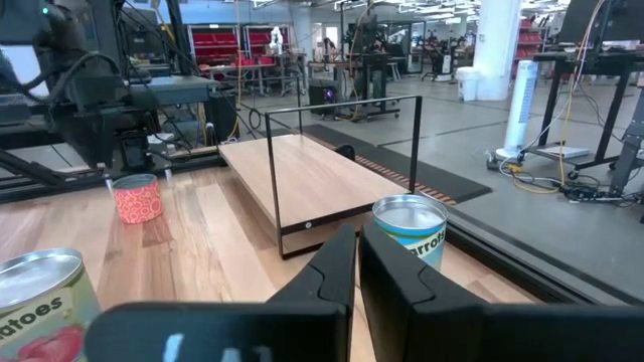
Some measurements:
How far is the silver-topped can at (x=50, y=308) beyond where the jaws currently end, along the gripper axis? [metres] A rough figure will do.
0.08

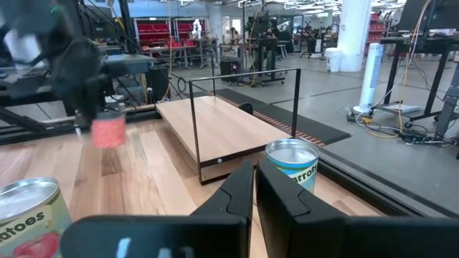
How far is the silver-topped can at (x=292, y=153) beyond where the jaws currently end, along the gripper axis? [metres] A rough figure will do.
0.17

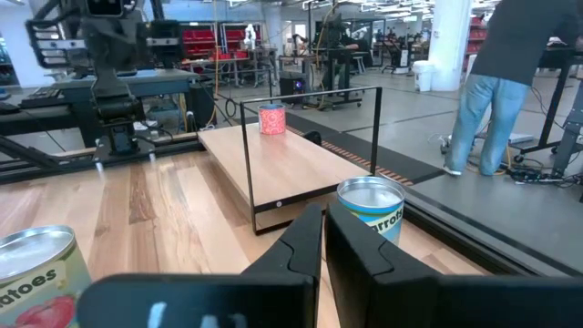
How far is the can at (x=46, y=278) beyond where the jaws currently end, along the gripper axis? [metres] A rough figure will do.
0.08

